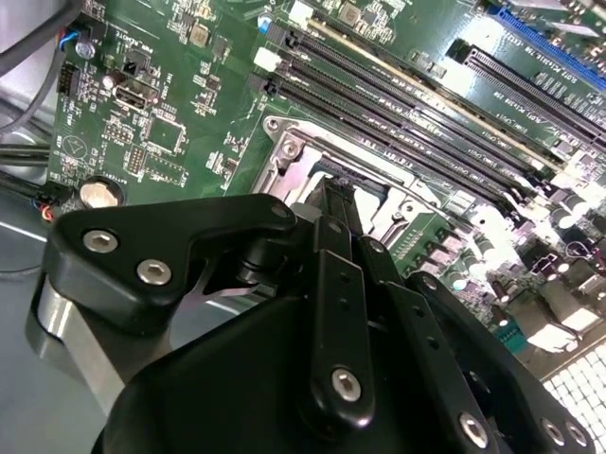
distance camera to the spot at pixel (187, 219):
0.090 meters.
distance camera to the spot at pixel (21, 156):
0.205 meters.
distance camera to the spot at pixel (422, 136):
0.179 meters.
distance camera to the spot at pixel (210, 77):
0.168 meters.
